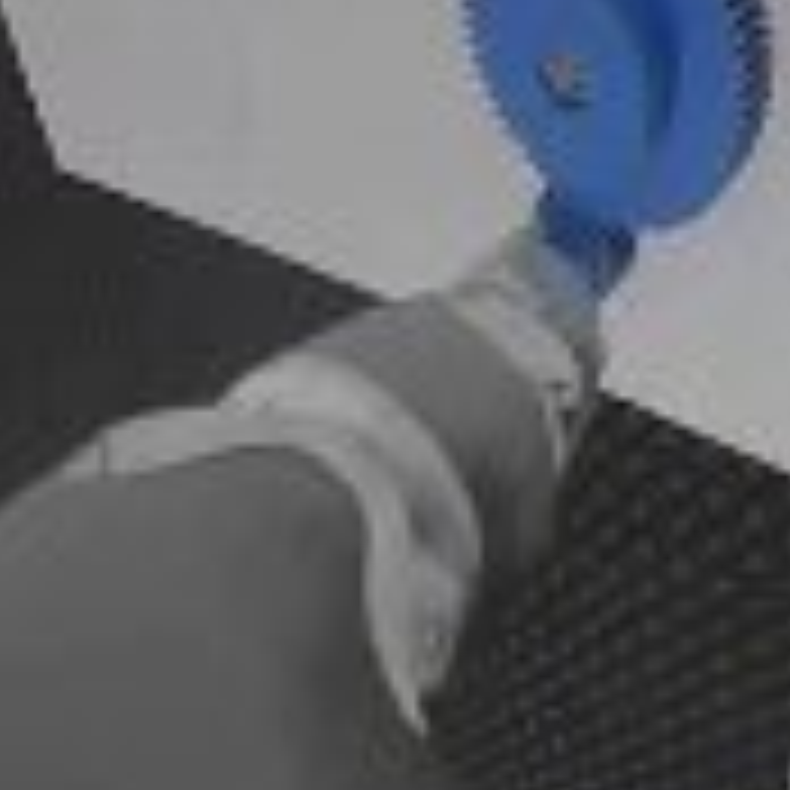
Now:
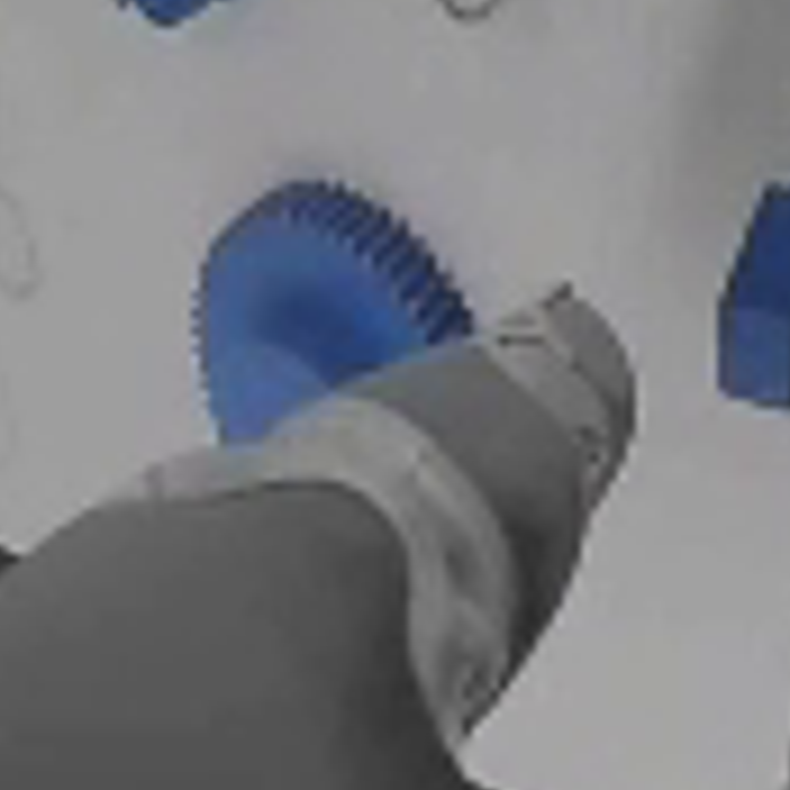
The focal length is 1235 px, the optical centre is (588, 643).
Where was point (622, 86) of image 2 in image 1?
out of view
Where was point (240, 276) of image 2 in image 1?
out of view
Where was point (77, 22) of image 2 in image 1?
out of view
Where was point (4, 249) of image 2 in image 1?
out of view
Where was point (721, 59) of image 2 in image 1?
out of view
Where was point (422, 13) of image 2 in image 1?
out of view
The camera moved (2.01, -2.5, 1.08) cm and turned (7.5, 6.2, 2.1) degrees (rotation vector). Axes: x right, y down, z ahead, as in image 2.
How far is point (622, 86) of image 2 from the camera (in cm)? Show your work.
Match in image 1: out of view, so can't triangulate
Depth by eye ≈ 15.2 cm
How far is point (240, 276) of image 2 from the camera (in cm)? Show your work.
Match in image 1: out of view, so can't triangulate
Depth by eye ≈ 18.9 cm
